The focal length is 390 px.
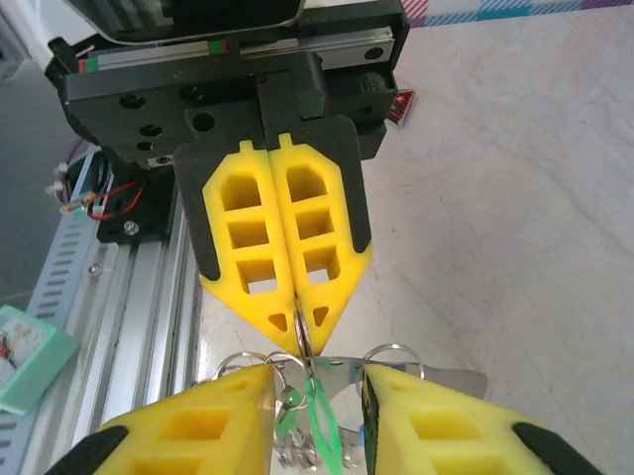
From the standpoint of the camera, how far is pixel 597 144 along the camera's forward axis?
16.24 inches

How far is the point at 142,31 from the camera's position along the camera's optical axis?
0.110 metres

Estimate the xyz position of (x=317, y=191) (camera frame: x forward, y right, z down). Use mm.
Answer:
(116, 2, -14)

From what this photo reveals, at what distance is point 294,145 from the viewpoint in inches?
4.27

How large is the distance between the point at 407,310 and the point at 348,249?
0.724 ft

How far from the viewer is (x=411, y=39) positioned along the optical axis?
567 millimetres

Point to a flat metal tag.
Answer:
(446, 381)

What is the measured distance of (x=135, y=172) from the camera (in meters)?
0.397

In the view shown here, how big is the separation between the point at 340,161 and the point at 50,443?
30.0cm

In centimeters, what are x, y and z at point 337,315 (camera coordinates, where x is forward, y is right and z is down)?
(11.4, 0.7, 2.2)

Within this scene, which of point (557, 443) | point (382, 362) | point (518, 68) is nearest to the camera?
point (557, 443)

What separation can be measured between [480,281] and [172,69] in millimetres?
294

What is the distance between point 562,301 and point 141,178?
0.403m

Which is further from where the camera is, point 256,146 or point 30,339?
point 30,339

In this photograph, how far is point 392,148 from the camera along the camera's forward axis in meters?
0.429

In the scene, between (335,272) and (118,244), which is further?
(118,244)

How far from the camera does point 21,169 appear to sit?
1.455ft

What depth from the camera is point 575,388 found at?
0.271 meters
